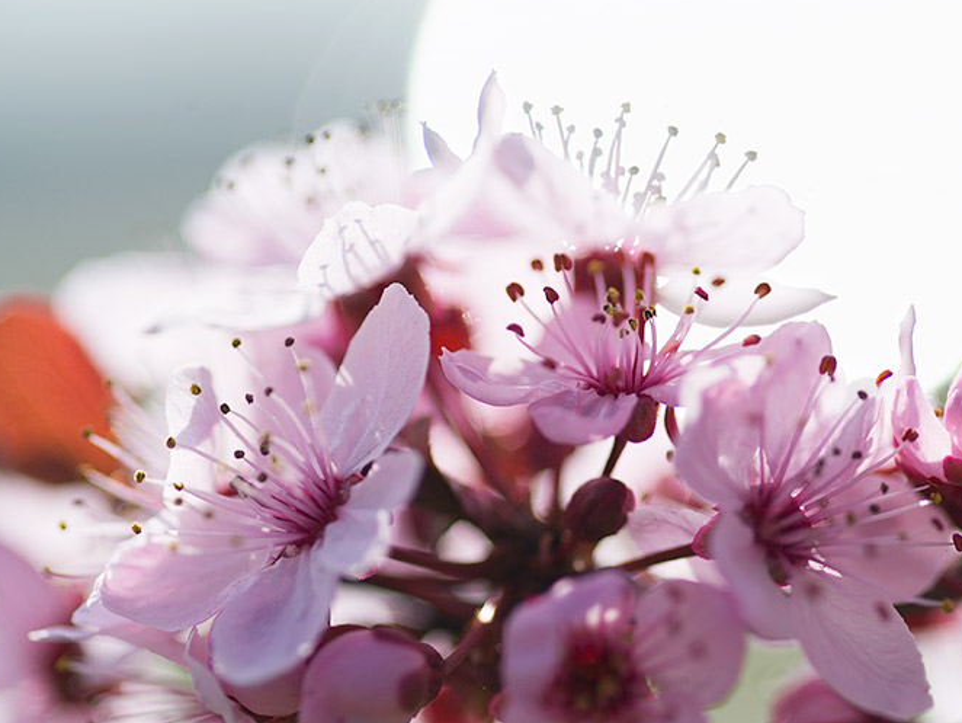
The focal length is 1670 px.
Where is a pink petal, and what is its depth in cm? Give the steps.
Location: (378, 380)
Opposite edges: (343, 473), (409, 293)
Apparent size = sqrt((409 - 343)^2 + (473 - 293)^2) = 192 px
Physical size ≈ 1.0 cm
Depth = focal length * physical size / apparent size = 1670 * 1.0 / 192 = 8.7 cm
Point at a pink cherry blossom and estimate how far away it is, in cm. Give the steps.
Location: (276, 502)
Opposite edges: (188, 627), (407, 293)
Apparent size = sqrt((407 - 188)^2 + (627 - 293)^2) = 399 px
Physical size ≈ 2.2 cm
Depth = focal length * physical size / apparent size = 1670 * 2.2 / 399 = 9.2 cm
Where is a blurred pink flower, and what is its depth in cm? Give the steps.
Location: (815, 518)
Opposite edges: (746, 351), (900, 717)
Apparent size = sqrt((900 - 746)^2 + (717 - 351)^2) = 397 px
Physical size ≈ 2.1 cm
Depth = focal length * physical size / apparent size = 1670 * 2.1 / 397 = 8.8 cm
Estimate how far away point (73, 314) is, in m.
0.136
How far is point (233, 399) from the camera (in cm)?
10.0
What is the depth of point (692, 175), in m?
0.104
